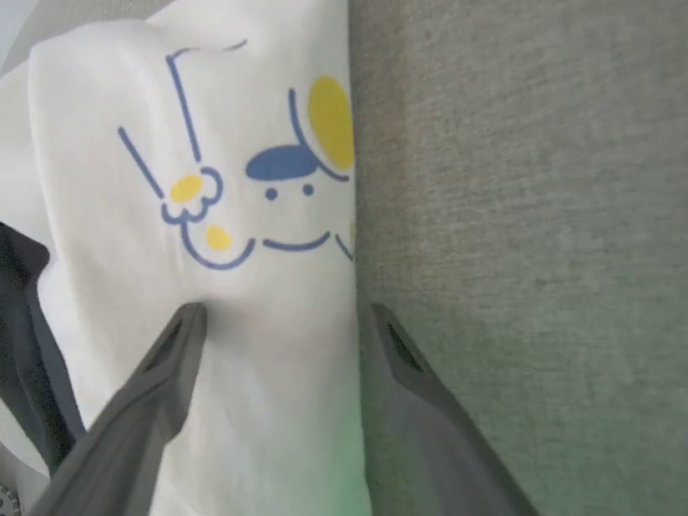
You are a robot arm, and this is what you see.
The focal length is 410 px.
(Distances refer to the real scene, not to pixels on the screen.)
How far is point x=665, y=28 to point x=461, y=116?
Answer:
~0.043 m
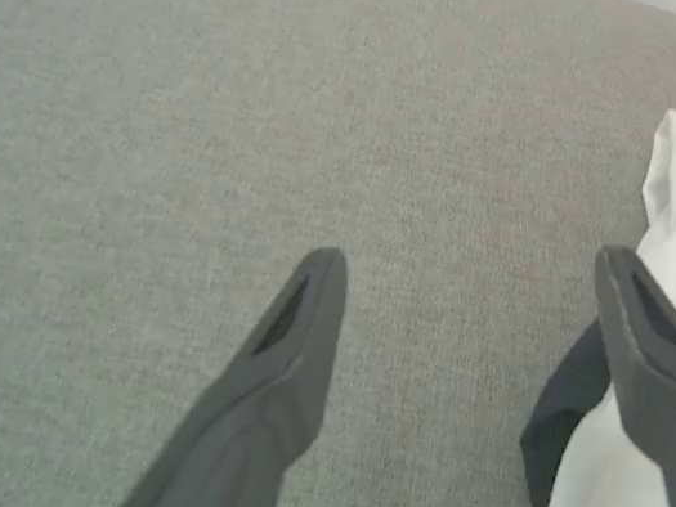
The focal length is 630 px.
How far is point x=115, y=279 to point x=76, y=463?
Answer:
~0.055 m
